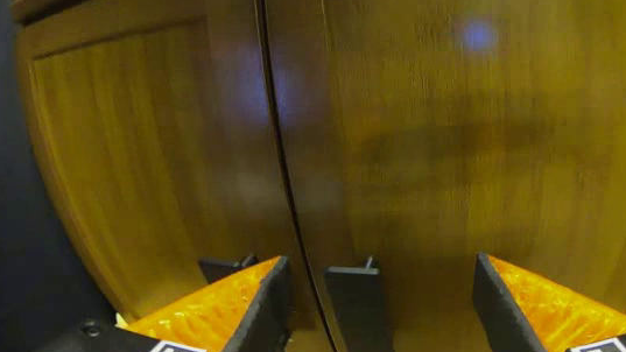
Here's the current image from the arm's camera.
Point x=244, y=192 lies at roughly 21.1 centimetres from the camera.
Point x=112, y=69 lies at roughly 20.9 centimetres from the camera.
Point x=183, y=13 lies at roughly 17.4 centimetres from the camera.
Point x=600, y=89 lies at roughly 12.3 centimetres from the camera.
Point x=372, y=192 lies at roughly 18.3 centimetres from the camera.
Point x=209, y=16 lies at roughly 17.0 centimetres from the camera.
